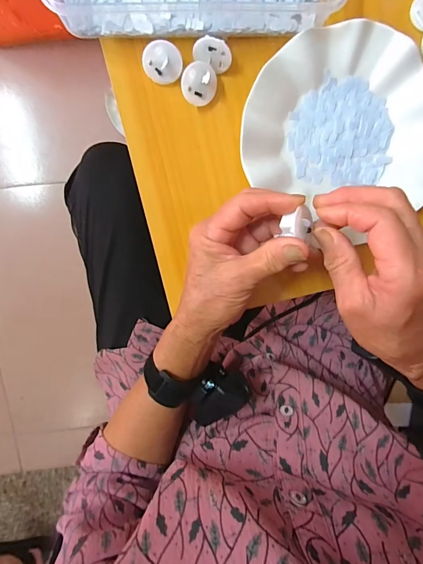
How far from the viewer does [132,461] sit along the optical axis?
13.46 inches

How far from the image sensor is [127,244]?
447 mm

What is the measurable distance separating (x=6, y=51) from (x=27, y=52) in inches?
1.63

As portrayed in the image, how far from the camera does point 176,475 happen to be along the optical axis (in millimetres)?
270

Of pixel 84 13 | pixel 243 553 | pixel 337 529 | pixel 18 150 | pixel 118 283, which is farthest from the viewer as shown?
pixel 18 150

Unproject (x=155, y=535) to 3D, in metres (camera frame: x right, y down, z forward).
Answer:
(-0.037, 0.168, 0.233)

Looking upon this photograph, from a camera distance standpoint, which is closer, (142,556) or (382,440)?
(142,556)

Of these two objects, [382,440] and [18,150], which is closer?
[382,440]

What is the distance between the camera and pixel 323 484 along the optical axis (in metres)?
0.291

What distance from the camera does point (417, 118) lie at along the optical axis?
1.057 feet

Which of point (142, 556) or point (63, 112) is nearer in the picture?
point (142, 556)

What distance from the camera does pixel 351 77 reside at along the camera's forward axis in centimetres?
31.8

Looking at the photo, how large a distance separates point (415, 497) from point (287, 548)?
13.1 centimetres

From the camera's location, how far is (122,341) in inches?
17.19

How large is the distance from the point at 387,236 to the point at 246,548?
209mm

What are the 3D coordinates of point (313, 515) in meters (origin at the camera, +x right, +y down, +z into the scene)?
(0.072, 0.165, 0.249)

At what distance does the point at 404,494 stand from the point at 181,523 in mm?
181

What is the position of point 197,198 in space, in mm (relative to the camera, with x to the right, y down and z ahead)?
(-13, -78, 327)

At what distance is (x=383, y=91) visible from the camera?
32.1 cm

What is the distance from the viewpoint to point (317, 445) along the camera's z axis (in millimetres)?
311

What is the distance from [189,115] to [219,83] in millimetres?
40

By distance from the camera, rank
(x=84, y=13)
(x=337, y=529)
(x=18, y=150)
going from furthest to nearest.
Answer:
(x=18, y=150), (x=84, y=13), (x=337, y=529)

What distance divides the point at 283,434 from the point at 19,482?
911 millimetres
